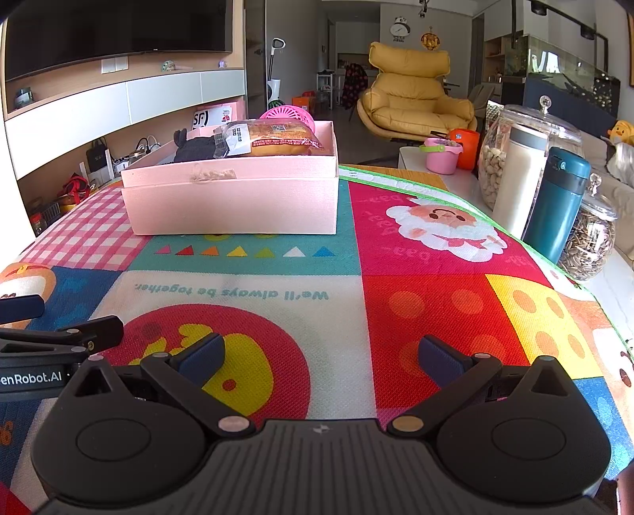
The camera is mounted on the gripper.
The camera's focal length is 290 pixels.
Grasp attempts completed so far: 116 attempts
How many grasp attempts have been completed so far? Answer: So far, 116 grasp attempts have been completed.
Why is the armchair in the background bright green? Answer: The armchair isn't green; it's yellow.
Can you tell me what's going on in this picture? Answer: A robot gripper faces a colourful patchwork-patterned surface holding a box of items, with jars and bottles to the right and a living room behind.
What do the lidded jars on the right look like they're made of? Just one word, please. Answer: Glass
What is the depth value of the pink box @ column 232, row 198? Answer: The z-distance from the camera to the pink box @ column 232, row 198 is 8.9in.
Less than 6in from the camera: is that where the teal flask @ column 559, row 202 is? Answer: no
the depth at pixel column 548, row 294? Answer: The camera is separated from pixel column 548, row 294 by 7.6in.
